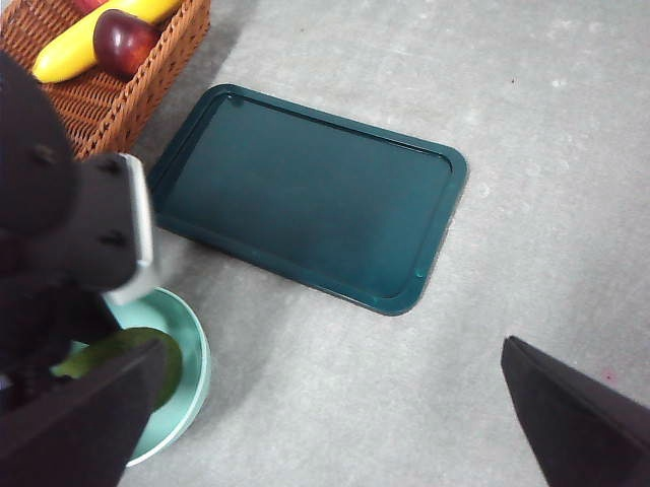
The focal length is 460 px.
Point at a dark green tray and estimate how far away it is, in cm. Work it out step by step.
Location: (304, 192)
Edges: (172, 138), (442, 240)
Apparent span = √((442 - 172)² + (240 - 138)²) = 289 px
True span ≈ 27.5 cm
Depth = focal length · true span / apparent span = 460 · 27.5 / 289 = 43.8 cm
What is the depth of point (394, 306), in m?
0.355
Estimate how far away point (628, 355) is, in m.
0.329
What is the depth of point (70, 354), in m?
0.219
